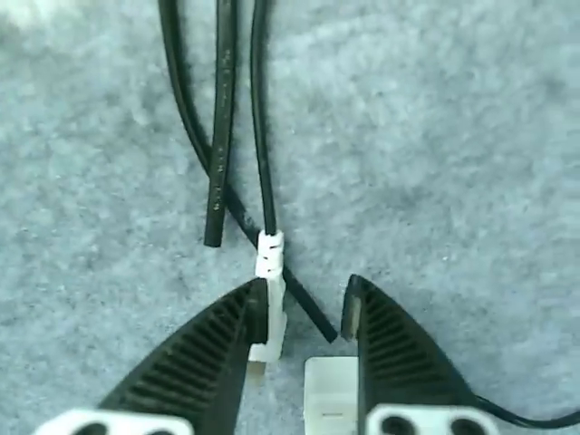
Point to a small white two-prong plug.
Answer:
[273,313]

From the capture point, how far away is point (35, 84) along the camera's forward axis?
11.2cm

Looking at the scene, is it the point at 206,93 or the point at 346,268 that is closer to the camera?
the point at 206,93

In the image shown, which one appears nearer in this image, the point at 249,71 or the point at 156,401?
the point at 156,401

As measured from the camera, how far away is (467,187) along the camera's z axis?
125 mm

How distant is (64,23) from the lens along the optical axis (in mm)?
106

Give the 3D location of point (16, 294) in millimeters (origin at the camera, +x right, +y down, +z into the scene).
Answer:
(-98, 27, 142)

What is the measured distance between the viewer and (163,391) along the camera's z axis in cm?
8.1

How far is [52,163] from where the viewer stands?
4.79 inches

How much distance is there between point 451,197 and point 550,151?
3.0cm

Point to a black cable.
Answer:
(261, 135)

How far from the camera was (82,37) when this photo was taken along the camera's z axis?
0.107 metres

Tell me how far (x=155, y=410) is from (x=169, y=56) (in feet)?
0.276

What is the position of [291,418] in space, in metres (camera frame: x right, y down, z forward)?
(-0.004, 0.083, 0.170)

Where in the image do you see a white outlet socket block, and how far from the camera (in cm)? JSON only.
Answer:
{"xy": [328, 399], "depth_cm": 14.1}

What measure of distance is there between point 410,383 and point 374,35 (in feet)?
0.278

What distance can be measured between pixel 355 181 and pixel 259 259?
4.0 cm

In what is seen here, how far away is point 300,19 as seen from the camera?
105 millimetres

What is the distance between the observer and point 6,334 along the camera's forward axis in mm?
149

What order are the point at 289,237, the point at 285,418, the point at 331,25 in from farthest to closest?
the point at 285,418
the point at 289,237
the point at 331,25
